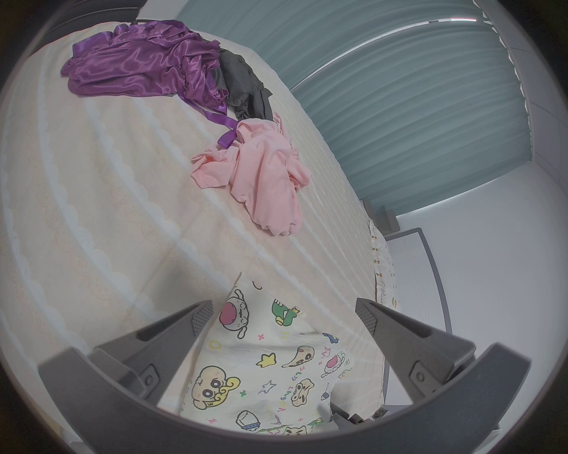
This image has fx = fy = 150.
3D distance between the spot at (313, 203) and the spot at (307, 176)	6.9in
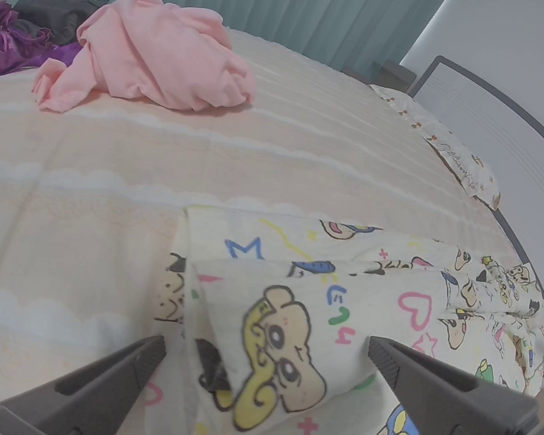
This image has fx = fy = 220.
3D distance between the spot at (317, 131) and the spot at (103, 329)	11.0in
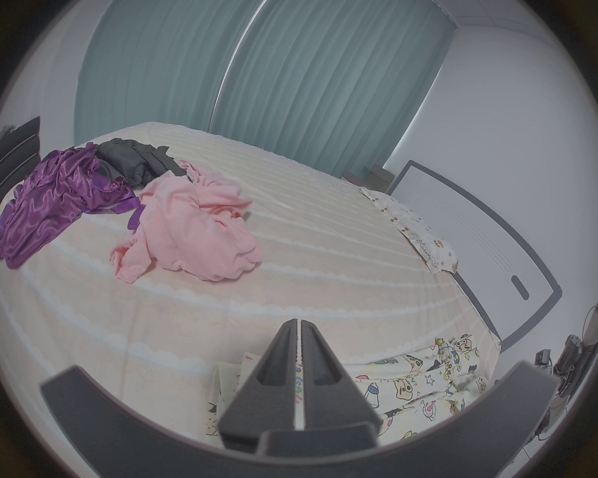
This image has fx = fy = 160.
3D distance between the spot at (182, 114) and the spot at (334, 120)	48.8in
